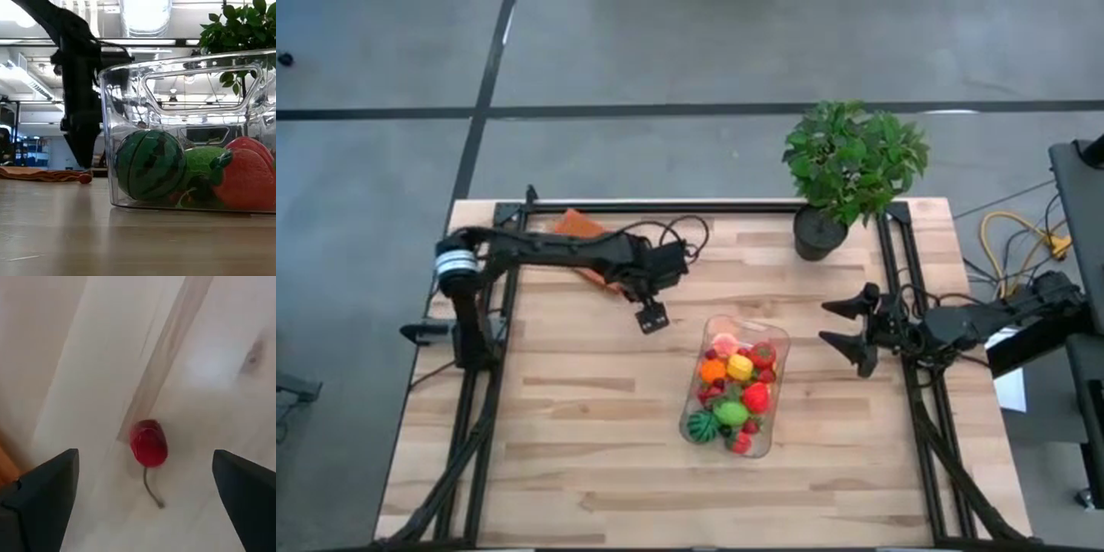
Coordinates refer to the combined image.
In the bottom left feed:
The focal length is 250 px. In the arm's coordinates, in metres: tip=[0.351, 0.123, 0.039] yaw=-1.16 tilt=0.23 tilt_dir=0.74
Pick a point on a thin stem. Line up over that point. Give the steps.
Thin stem: pixel (146, 482)
Spot straight below the gripper: (146, 452)
Offset right in the image: about 0.001 m
Offset up in the image: about -0.023 m
Image right, in the arm's axes = (cos(yaw), sin(yaw)) = (cos(-1.16), sin(-1.16)) = (0.399, -0.917)
Image up, in the arm's axes = (-sin(yaw), cos(yaw)) = (0.917, 0.399)
Move = offset right * image right + offset up * image up = 0.001 * (0.399, -0.917) + (-0.023) * (0.917, 0.399) = (-0.021, -0.010) m
New position = tip + move = (0.351, 0.123) + (-0.021, -0.010) = (0.330, 0.113) m
Length of the move = sqrt((-0.021)^2 + (-0.010)^2) = 0.023 m
Lined up before moving (within 0.02 m)? 0.023 >= 0.02, so no
